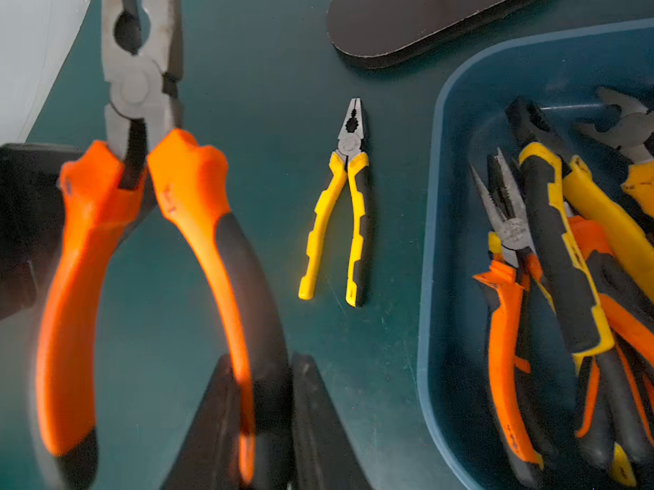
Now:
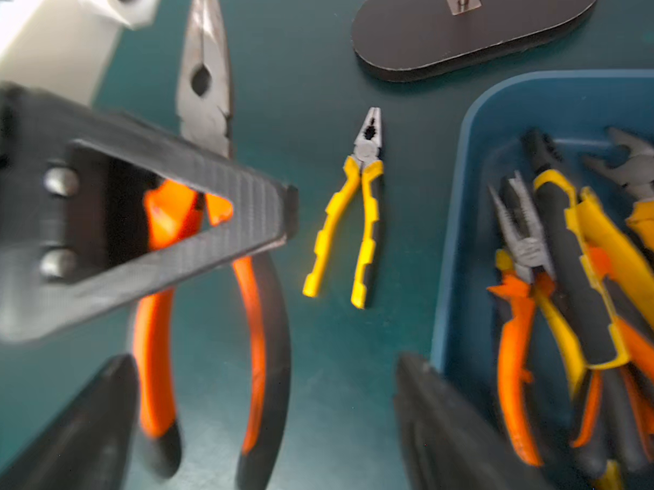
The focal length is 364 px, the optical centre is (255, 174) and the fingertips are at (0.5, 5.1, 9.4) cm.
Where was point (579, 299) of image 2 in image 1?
[561, 281]
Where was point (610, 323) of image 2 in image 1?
[593, 305]
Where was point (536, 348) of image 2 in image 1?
[536, 335]
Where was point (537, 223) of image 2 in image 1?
[520, 201]
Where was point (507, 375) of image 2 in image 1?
[497, 367]
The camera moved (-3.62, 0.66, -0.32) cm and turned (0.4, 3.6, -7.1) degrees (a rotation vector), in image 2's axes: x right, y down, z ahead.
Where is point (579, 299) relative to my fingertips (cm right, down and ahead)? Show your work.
Same point in image 1: (561, 281)
Lens distortion: small
Without the rotation = (561, 281) rotated by (-0.4, -3.6, 7.1) degrees = (510, 313)
Shift in x = 510 - 579 = -69 px
Pixels from centre = 510 - 255 = 255 px
Depth = (focal length * move right - pixels from centre * move ahead) / shift = (364 * (-3.62) - 255 * (-0.32)) / (-69) = (-1317.68 - (-81.6)) / (-69) = -1236.08 / (-69) = 17.9 cm
Right of the camera ~ 15.9 cm
Down from the camera ~ 5.8 cm
From the fingertips = (right, down, depth) - fingertips = (15.9, 5.8, 17.9) - (0.5, 5.1, 9.4) = (15.4, 0.7, 8.5) cm
Would the fingertips close on that exact spot? no
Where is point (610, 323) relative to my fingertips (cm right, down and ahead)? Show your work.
Same point in image 1: (593, 305)
Lens distortion: small
Without the rotation = (593, 305) rotated by (-0.4, -3.6, 7.1) degrees = (536, 338)
Shift in x = 536 - 610 = -74 px
Pixels from centre = 536 - 255 = 281 px
Depth = (focal length * move right - pixels from centre * move ahead) / shift = (364 * (-3.62) - 281 * (-0.32)) / (-74) = (-1317.68 - (-89.92)) / (-74) = -1227.76 / (-74) = 16.6 cm
Right of the camera ~ 16.2 cm
Down from the camera ~ 6.4 cm
From the fingertips = (right, down, depth) - fingertips = (16.2, 6.4, 16.6) - (0.5, 5.1, 9.4) = (15.7, 1.3, 7.2) cm
Would the fingertips close on that exact spot? no
